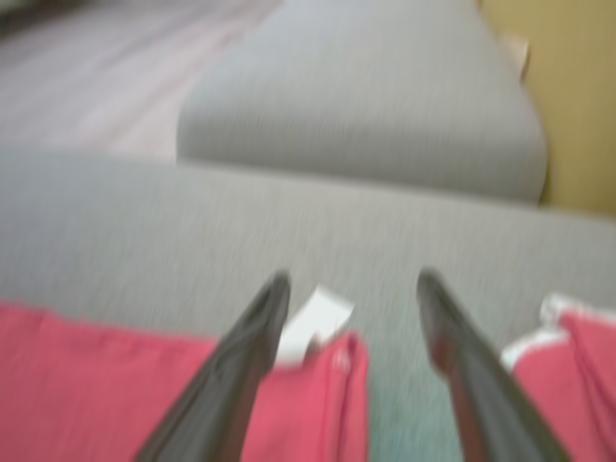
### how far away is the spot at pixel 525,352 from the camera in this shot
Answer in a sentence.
In this image, the depth of the spot at pixel 525,352 is roughly 13.5 cm.

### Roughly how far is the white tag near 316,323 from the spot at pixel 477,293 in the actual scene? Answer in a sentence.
The distance separating the white tag near 316,323 and the spot at pixel 477,293 is roughly 10.3 cm.

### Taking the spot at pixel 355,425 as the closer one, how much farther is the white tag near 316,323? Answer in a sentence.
The white tag near 316,323 is more remote from the camera than the spot at pixel 355,425 by 4.7 cm.

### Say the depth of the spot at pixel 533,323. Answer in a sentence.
As far as I can tell, the spot at pixel 533,323 is 16.7 cm from the camera.

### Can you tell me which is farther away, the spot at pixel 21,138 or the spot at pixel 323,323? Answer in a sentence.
In this photo, of the spot at pixel 21,138 and the spot at pixel 323,323, the more distant one is the spot at pixel 21,138.

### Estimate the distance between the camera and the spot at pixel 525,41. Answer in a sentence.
In this image, the depth of the spot at pixel 525,41 is roughly 61.9 cm.

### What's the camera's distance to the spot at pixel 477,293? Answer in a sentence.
The scene depth at the spot at pixel 477,293 is 18.5 cm.

